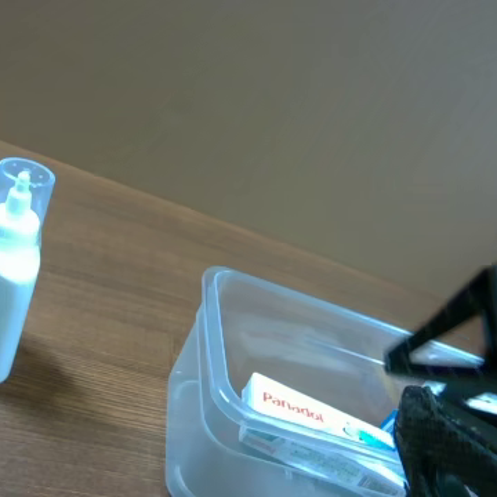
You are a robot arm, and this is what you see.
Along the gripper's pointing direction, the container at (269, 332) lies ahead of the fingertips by 8in.
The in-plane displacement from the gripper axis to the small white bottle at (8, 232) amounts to 4in to the left and 1in down.
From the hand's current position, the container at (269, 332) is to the right.
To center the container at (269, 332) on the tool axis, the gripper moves 3in to the right and 5in down.
